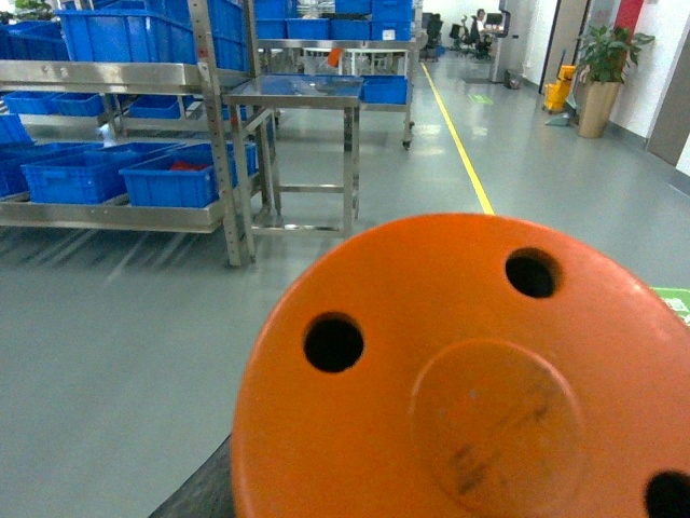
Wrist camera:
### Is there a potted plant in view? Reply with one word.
Yes

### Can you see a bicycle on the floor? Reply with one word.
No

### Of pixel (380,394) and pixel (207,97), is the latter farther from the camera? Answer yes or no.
yes

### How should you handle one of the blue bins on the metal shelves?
Grip it firmly by its rim and keep it level so nothing inside spills out.

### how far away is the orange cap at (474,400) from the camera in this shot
Estimated at 6.7 cm.

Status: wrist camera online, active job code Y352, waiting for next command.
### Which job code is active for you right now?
Job code Y352

